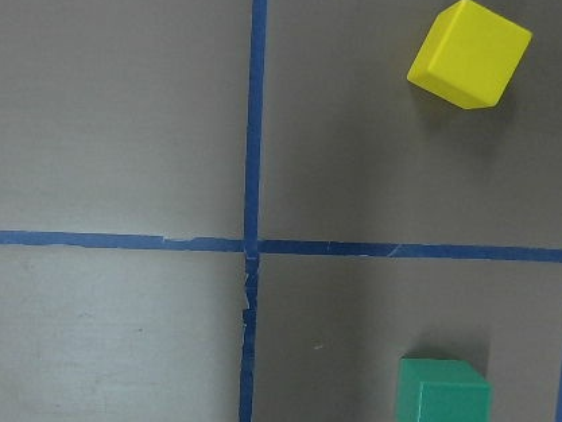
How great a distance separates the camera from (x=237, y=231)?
0.445m

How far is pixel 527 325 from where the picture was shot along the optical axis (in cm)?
47.3

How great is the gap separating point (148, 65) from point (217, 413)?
10.08 inches

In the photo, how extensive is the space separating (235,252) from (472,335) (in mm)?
186

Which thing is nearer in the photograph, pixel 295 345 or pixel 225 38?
pixel 225 38

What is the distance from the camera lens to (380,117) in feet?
1.464

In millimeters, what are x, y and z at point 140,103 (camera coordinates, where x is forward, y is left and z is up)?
(429, 97, 74)

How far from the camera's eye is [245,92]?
435 millimetres

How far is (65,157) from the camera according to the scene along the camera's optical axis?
42.8 centimetres

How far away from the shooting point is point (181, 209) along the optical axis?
0.440m

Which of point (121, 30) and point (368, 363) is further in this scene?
point (368, 363)

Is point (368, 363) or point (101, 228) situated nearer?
point (101, 228)

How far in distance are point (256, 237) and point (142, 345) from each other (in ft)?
0.378

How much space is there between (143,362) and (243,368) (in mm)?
73

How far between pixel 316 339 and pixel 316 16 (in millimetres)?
228

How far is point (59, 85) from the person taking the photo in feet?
1.386

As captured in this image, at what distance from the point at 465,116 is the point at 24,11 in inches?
12.25

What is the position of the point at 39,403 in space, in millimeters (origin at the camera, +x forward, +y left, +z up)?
(445, 177, -142)

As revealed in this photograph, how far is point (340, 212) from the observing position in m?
0.451

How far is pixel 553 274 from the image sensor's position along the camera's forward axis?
0.470 m

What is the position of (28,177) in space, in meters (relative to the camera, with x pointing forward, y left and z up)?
(0.427, 0.176, 0.024)
